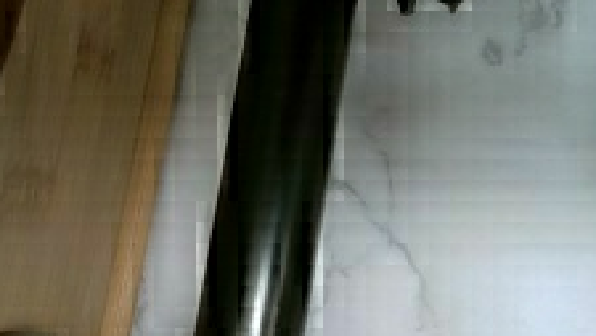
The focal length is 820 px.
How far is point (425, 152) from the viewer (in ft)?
0.74

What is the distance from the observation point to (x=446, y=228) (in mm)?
222

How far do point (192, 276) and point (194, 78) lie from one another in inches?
2.24

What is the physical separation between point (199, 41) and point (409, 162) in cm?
6.9

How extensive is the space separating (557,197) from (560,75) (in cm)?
3.3

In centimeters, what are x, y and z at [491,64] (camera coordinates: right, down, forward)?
(5.2, -2.8, 22.4)

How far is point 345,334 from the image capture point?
8.78 inches

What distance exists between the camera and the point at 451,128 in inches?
8.81

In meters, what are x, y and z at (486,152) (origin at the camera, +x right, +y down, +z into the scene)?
(0.050, -0.004, 0.222)

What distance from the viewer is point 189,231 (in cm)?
23.2

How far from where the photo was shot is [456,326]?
8.63 inches

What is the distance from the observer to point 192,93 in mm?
234

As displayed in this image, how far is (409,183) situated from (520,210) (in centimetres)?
3.0

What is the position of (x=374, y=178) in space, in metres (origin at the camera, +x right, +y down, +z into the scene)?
(0.021, 0.003, 0.225)

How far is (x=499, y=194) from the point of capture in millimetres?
221

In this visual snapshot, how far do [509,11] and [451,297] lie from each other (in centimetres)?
7.9

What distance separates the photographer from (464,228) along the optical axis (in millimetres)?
221
